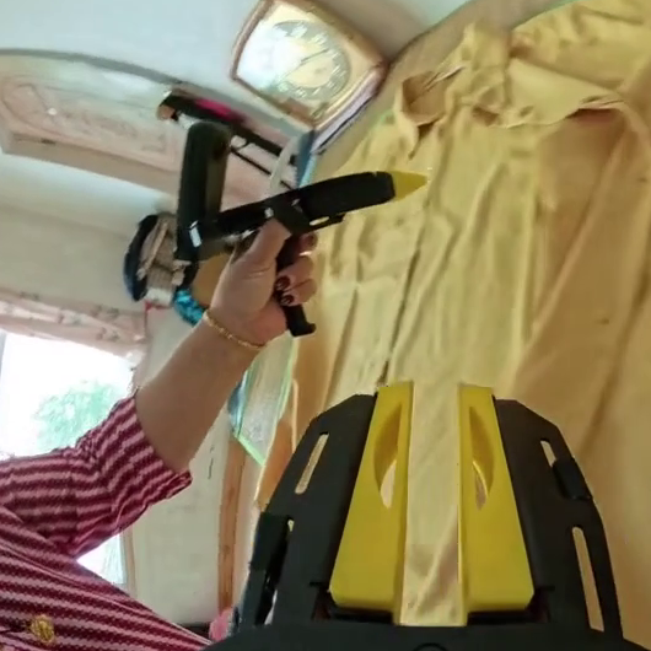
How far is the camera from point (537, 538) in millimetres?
52

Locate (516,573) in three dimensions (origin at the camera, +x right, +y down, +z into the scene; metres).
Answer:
(0.035, 0.047, 0.048)

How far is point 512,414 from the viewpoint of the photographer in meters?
0.089

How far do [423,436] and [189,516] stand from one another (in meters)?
3.461

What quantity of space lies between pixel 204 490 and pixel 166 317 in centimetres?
160.0

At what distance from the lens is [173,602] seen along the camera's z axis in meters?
2.713

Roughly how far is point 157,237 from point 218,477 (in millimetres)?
2154

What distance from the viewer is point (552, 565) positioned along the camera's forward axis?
46 mm

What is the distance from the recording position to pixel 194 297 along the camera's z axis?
2449 millimetres

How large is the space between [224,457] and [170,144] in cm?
259.5

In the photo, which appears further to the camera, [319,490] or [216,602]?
[216,602]

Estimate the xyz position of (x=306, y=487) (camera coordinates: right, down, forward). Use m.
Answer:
(-0.006, 0.039, 0.080)

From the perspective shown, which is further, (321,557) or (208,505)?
(208,505)

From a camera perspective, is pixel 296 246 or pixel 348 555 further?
pixel 296 246

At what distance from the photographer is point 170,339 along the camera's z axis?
303.5cm

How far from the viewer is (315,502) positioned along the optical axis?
2.92 inches

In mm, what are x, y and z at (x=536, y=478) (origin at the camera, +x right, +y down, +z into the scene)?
(50, 36, 66)

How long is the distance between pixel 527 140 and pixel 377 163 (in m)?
0.344

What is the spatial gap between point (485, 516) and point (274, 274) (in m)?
0.265

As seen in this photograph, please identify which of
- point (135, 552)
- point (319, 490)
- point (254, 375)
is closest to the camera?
point (319, 490)

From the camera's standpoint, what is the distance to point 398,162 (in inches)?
20.26

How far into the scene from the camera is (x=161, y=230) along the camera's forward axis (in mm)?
2261

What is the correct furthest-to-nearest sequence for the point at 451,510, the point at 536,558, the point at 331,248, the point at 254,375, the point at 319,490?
the point at 254,375, the point at 331,248, the point at 451,510, the point at 319,490, the point at 536,558
